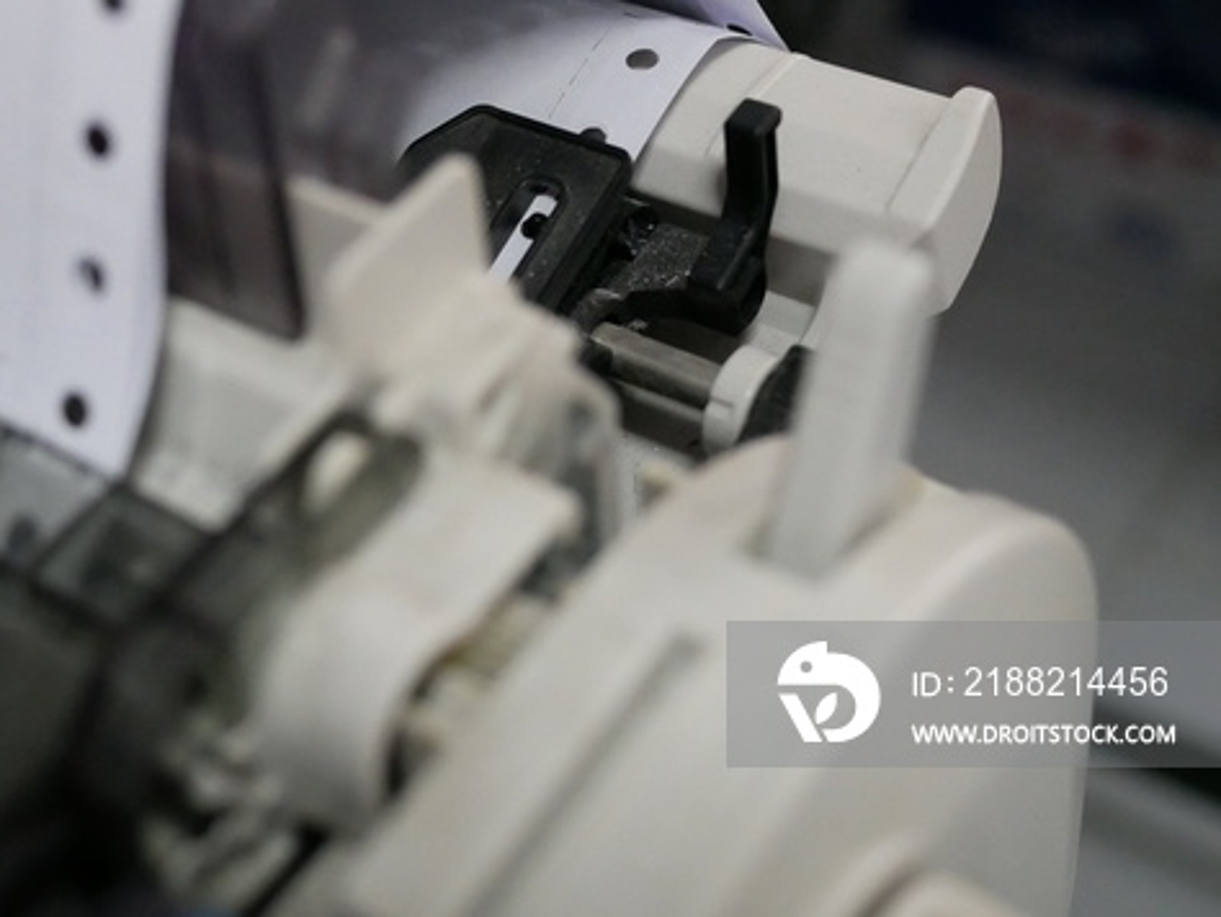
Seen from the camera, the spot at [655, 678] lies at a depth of 20.6 centimetres.
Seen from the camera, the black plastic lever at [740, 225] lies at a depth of 26.5 centimetres.
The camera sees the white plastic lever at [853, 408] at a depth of 20.5 centimetres.
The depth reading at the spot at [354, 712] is 20.0 centimetres.
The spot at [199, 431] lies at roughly 23.0 centimetres from the camera.
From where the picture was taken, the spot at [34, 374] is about 23.2 centimetres away.
